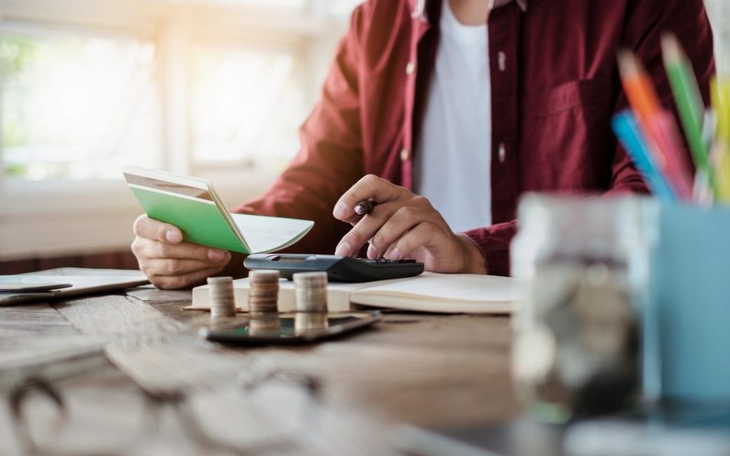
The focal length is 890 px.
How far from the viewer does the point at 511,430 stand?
486 mm

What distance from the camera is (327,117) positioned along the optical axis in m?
2.06

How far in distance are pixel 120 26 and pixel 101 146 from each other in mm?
455

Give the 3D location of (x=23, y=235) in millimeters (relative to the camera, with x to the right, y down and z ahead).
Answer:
(-1000, 22, 2633)

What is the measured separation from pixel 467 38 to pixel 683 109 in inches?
60.2

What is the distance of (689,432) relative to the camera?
0.44 meters

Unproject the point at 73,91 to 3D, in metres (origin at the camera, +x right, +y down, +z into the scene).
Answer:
(-1.01, -0.47, 3.10)

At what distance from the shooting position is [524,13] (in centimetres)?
188

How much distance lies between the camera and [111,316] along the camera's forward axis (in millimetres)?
1056

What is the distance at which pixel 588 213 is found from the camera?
0.49 m

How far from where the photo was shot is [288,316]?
0.97 metres

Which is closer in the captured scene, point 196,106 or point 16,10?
point 16,10

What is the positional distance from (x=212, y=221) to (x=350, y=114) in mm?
904

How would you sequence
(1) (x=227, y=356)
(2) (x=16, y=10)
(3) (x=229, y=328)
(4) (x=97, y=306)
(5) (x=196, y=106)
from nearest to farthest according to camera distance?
(1) (x=227, y=356) → (3) (x=229, y=328) → (4) (x=97, y=306) → (2) (x=16, y=10) → (5) (x=196, y=106)

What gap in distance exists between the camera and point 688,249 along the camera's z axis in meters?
0.51

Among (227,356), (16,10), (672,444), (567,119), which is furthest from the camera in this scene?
(16,10)

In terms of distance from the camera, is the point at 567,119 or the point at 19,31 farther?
the point at 19,31

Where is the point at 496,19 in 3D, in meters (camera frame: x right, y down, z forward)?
(0.28, -0.44, 1.87)

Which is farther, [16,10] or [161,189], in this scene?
[16,10]

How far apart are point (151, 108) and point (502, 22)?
1.69 metres

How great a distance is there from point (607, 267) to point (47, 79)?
2813 millimetres

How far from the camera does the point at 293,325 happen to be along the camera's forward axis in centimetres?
90

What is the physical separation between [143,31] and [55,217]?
0.75 m
